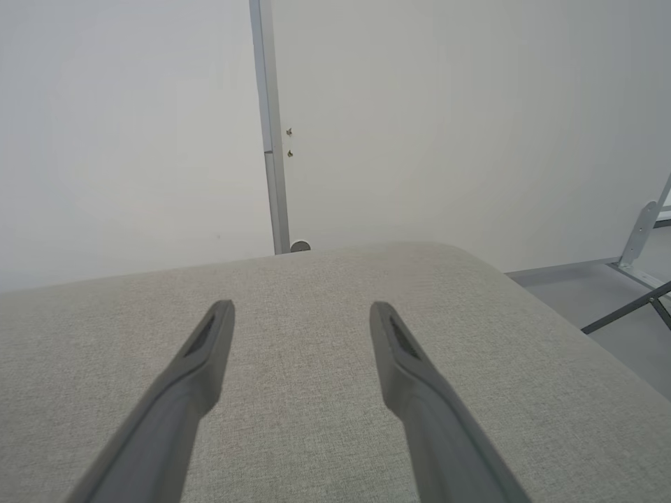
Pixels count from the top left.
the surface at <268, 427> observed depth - 22 cm
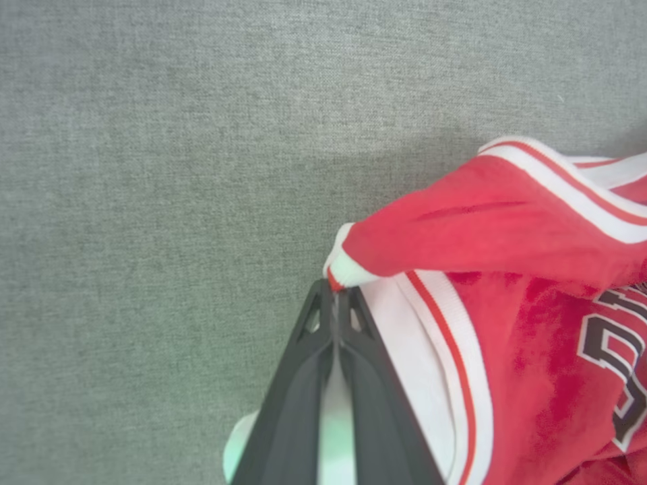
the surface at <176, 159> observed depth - 13 cm
